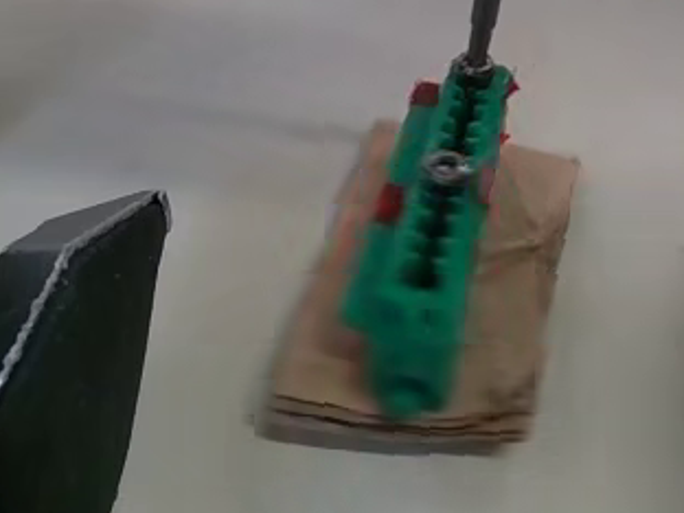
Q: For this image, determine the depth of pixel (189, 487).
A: Somewhere near 94 mm.
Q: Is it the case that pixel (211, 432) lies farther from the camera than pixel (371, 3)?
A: nope
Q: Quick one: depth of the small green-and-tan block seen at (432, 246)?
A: It's roughly 93 mm from the lens.
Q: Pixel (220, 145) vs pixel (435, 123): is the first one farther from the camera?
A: yep
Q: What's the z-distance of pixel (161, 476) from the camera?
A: The camera is 95 mm from pixel (161, 476).
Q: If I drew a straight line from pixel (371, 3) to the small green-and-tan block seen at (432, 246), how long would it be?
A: Around 70 mm, point to point.
